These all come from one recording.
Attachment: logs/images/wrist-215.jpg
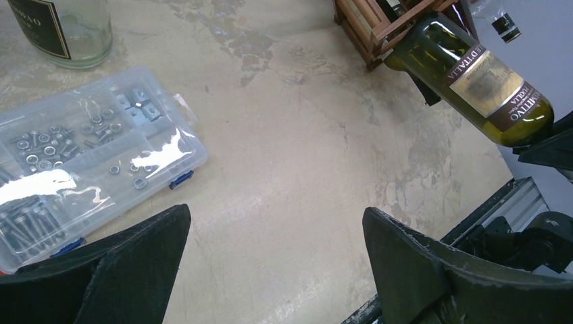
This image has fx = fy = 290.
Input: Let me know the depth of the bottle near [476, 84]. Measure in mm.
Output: 351 mm
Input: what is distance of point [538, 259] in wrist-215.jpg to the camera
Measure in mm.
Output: 453 mm
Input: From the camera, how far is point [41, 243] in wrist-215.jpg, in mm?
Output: 249 mm
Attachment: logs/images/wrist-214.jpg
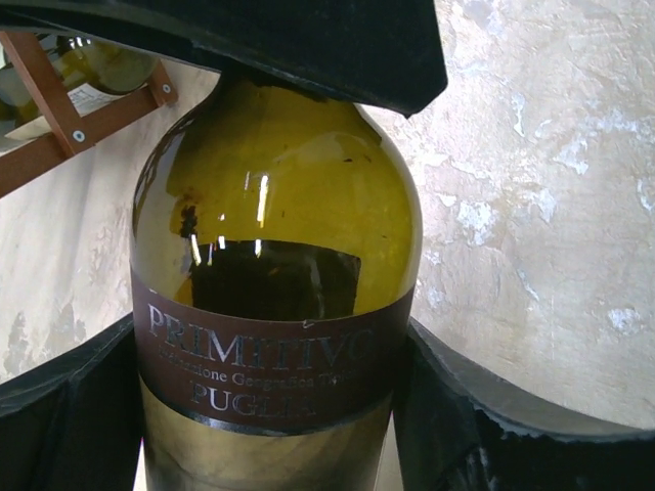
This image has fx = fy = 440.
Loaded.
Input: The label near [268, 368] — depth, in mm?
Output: 90 mm
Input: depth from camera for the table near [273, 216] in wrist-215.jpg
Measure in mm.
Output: 396 mm
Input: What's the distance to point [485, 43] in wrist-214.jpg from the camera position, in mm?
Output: 256 mm
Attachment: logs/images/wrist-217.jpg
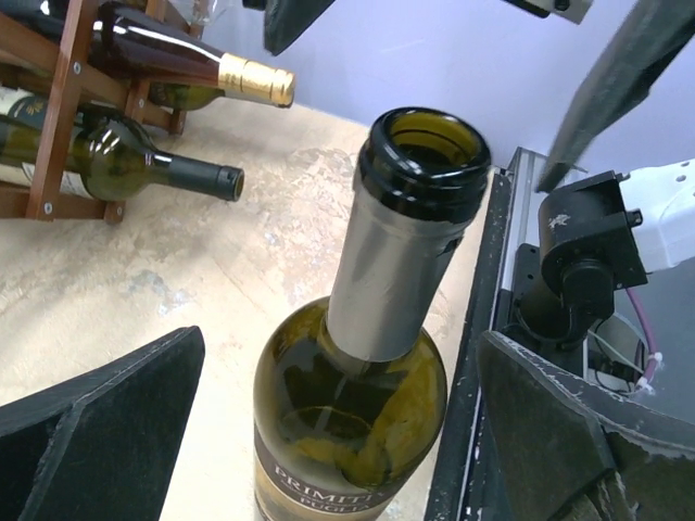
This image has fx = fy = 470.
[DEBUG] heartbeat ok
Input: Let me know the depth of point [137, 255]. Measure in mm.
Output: 434 mm
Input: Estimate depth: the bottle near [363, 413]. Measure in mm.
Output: 151 mm
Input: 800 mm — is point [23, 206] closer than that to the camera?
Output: Yep
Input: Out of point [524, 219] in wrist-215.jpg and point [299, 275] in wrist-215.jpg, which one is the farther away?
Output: Point [524, 219] in wrist-215.jpg
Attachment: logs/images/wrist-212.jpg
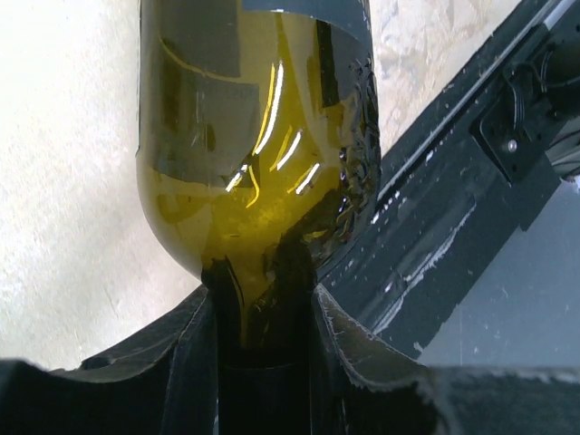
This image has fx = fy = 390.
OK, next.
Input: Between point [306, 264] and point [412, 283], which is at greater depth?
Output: Point [412, 283]
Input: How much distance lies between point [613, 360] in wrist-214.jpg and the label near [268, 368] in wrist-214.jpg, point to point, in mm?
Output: 174 mm
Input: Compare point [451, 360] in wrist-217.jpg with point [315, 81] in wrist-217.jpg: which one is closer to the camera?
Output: Point [451, 360] in wrist-217.jpg
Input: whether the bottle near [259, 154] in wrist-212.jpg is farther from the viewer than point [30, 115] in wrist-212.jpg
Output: Nope
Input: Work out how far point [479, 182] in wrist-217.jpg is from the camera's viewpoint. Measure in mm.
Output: 100 mm
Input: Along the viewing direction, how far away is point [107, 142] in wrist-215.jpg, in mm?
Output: 303 mm
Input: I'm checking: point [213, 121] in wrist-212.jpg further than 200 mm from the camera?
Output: Nope
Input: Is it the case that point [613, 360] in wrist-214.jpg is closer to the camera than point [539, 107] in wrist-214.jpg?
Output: Yep
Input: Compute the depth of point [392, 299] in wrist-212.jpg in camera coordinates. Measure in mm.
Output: 303 mm
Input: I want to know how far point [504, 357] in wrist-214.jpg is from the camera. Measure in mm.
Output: 217 mm
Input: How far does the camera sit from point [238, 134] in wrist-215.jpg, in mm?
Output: 411 mm
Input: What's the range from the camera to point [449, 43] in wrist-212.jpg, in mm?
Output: 314 mm
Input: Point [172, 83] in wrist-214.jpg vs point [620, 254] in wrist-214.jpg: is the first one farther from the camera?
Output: Yep
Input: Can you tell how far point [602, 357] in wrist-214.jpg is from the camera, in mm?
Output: 199 mm
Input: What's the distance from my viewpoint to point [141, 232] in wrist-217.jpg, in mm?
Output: 452 mm
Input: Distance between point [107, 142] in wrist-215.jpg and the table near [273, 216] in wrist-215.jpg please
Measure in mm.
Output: 216 mm
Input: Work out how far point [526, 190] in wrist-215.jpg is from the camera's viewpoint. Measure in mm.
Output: 697 mm
